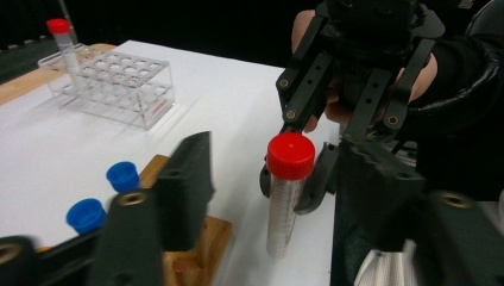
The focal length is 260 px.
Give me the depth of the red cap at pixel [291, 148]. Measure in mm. 112 millimeters
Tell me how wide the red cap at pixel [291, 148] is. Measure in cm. 2 centimeters
